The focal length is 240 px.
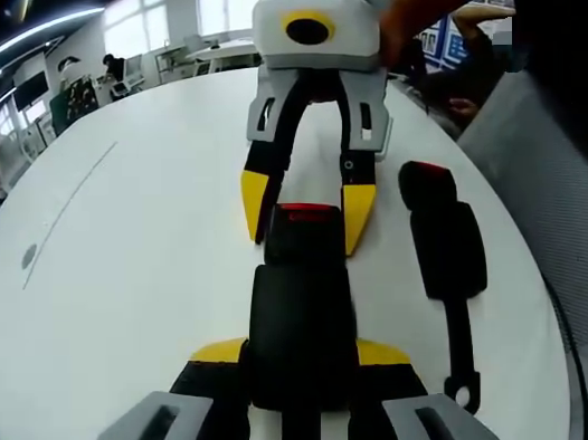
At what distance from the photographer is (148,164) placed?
260 mm

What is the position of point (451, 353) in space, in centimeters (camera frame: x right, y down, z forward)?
(9.8, 8.2, 10.6)

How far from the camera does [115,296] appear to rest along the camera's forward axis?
0.455ft

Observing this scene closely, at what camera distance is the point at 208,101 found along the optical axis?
40.8 cm

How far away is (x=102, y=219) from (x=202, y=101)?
0.33m

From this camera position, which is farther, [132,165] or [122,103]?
[122,103]

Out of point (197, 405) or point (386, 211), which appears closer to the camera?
point (197, 405)

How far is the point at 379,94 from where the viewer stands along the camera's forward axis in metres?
0.14

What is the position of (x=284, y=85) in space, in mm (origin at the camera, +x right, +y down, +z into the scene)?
(-7, -95, 147)

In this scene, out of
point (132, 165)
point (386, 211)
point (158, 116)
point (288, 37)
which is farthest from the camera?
point (158, 116)

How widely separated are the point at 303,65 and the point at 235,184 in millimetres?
126

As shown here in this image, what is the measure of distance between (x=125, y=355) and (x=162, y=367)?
0.106 ft

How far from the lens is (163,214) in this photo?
195mm

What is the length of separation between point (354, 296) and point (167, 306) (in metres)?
0.12

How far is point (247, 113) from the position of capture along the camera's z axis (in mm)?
341

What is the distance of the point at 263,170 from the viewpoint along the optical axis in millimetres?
154

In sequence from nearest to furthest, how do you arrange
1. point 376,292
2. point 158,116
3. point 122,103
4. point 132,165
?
1. point 376,292
2. point 132,165
3. point 158,116
4. point 122,103

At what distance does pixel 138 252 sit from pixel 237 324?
10.9 centimetres

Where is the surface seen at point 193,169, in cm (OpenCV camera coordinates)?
(-11.0, -5.7, 24.2)

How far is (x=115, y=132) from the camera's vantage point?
0.37 m

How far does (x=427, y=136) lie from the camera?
0.29 m

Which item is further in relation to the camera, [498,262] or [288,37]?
[498,262]

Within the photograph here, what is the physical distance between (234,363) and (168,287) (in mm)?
93
